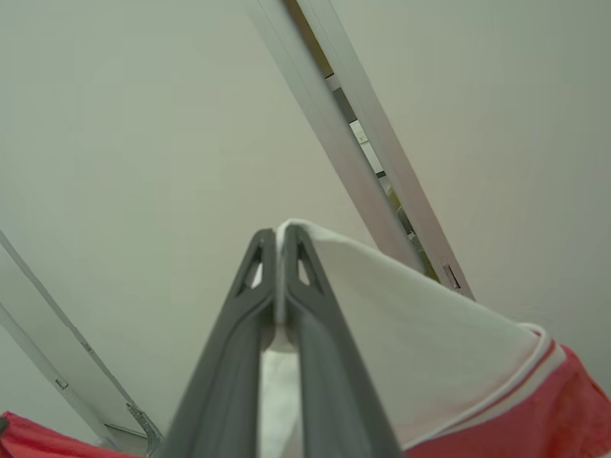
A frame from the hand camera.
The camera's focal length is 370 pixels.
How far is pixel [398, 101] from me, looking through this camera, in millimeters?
393mm, roughly.

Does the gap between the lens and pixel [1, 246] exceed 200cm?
No

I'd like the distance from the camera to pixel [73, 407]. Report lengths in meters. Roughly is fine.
Pixel [73, 407] sits about 1.05m away.

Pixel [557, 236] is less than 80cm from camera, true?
Yes

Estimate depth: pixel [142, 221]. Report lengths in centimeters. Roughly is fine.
It's about 63cm away.

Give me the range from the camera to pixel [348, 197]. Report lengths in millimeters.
That's 468mm.

